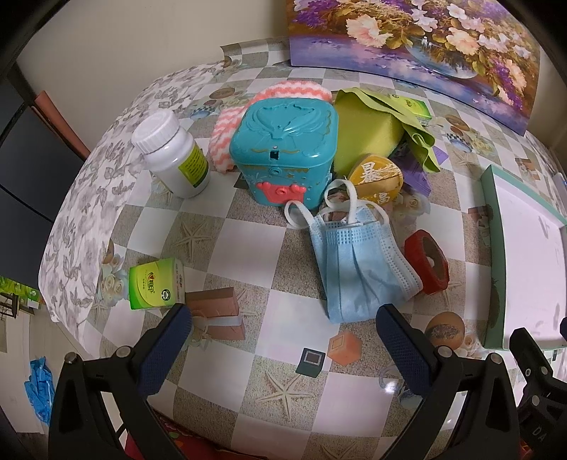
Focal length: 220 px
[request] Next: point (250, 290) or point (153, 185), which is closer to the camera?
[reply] point (250, 290)
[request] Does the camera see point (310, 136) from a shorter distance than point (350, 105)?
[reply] Yes
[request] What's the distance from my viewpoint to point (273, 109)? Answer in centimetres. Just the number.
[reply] 15.6
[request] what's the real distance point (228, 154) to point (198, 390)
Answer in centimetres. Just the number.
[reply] 26.7
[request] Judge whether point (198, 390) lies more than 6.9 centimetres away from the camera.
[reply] Yes
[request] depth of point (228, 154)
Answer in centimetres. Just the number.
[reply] 24.5
